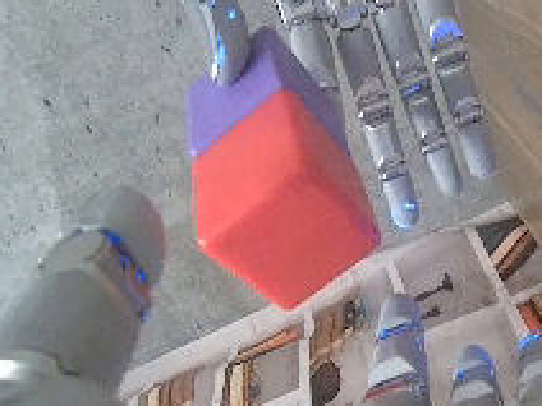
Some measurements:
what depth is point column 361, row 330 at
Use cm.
85.4 centimetres

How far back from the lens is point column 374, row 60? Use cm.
28.9 centimetres

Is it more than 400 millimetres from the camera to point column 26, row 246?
Yes

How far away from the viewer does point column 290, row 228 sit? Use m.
0.169 metres

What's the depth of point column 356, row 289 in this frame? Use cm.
94.5 centimetres

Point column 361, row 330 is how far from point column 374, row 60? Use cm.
62.0 centimetres

